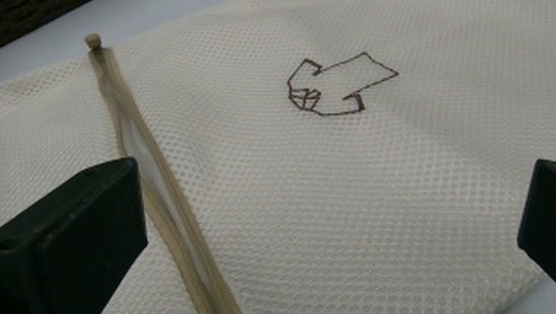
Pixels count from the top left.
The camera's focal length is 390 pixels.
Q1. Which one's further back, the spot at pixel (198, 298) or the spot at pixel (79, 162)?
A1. the spot at pixel (79, 162)

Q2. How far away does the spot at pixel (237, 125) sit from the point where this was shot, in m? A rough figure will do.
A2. around 0.22 metres

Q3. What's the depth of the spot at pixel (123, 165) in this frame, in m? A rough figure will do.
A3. around 0.09 metres

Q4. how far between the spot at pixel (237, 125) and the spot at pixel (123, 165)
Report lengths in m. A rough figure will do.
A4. around 0.13 metres

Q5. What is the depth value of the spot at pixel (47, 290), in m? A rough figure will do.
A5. around 0.06 metres

